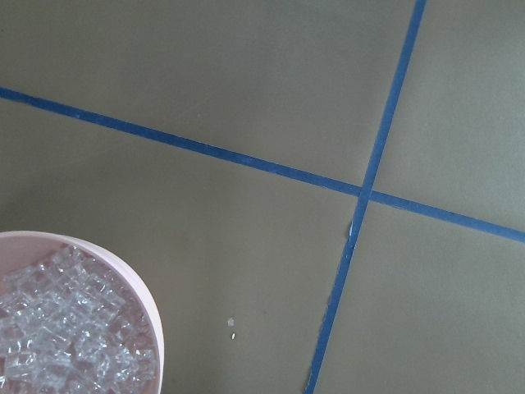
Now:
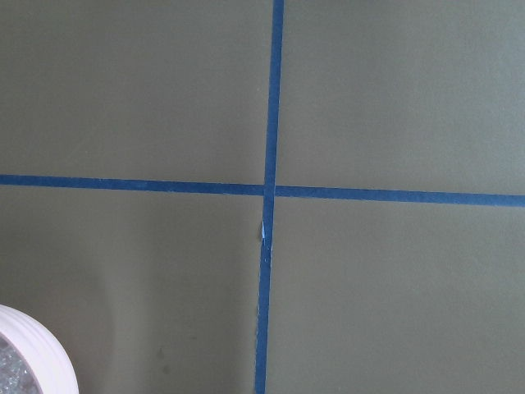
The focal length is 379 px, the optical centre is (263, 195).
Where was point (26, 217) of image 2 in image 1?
[125, 165]
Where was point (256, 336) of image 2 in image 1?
[322, 322]
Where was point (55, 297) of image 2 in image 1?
[139, 248]
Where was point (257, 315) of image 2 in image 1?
[328, 304]
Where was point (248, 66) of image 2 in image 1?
[374, 71]
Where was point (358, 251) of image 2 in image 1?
[431, 266]
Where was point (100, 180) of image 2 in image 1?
[207, 146]
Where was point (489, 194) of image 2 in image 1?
out of view
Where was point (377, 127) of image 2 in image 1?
[476, 158]
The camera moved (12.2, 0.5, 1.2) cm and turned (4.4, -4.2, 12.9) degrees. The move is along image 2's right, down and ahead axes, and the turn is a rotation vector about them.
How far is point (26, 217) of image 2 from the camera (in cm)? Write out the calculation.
Same point in image 1: (125, 165)
Lens distortion: small
Without the rotation = (125, 165) rotated by (-4.4, 4.2, -12.9) degrees = (156, 222)
Parallax in x = 156 - 26 = 130 px
Pixels from centre = 156 - 263 = -107 px
Depth = (focal length × move right - pixels from centre × move ahead) / parallax = (379 × 12.2 - (-107) × 1.2) / 130 = (4623.8 - (-128.4)) / 130 = 4752.2 / 130 = 36.6 cm
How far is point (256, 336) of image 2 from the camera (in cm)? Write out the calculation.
Same point in image 1: (322, 322)
Lens distortion: small
Without the rotation = (322, 322) rotated by (-4.4, 4.2, -12.9) degrees = (384, 337)
Parallax in x = 384 - 256 = 128 px
Pixels from centre = 384 - 263 = 121 px
Depth = (focal length × move right - pixels from centre × move ahead) / parallax = (379 × 12.2 - 121 × 1.2) / 128 = (4623.8 - 145.2) / 128 = 4478.6 / 128 = 35.0 cm
